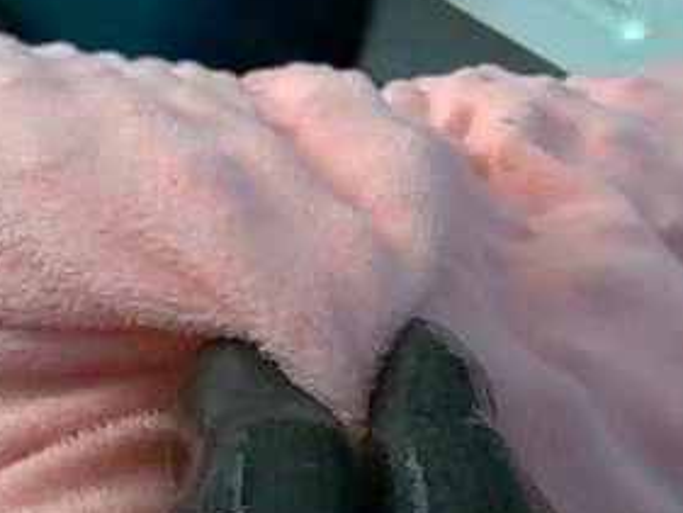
<question>Tell me the distance between the point at (640, 305) and the point at (606, 438). Answer in centimeters. Round it.</question>
<answer>3 cm.</answer>
<question>Tell me the distance between the point at (195, 166) and the point at (664, 173). Answer in centimeters. Round it.</question>
<answer>10 cm.</answer>
<question>Tell me the distance between the point at (93, 509) and the point at (368, 263). Answer in centimeters. Round it.</question>
<answer>4 cm.</answer>
<question>I want to know how far the point at (368, 263) is from the camera. Answer in centimeters. Round it.</question>
<answer>10 cm.</answer>
<question>Which one is closer up, the point at (93, 509) or the point at (640, 305)?</question>
<answer>The point at (93, 509).</answer>
<question>How far away does the point at (489, 154) sit from the point where this was shot in centimeters? Round it.</question>
<answer>18 cm.</answer>
<question>I'm trying to tell which is farther from the camera, the point at (664, 173) or the point at (195, 166).</question>
<answer>The point at (664, 173).</answer>
<question>Work out how far the point at (606, 438) is from the camera's viewpoint. Answer in centimeters. Round it.</question>
<answer>12 cm.</answer>
